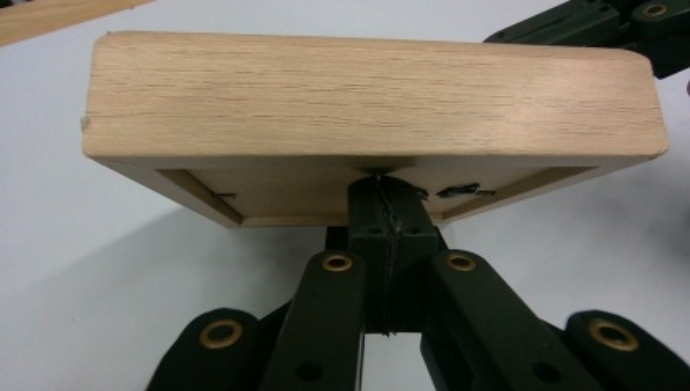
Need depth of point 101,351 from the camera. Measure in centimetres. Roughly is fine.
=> That's 15 cm.
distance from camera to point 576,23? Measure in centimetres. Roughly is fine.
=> Point 576,23 sits about 11 cm away.
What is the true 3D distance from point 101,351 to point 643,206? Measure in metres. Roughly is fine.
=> About 0.29 m apart.
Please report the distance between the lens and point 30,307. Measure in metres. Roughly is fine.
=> Maybe 0.15 m.
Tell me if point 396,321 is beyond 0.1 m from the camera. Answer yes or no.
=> no
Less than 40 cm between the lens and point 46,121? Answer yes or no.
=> yes
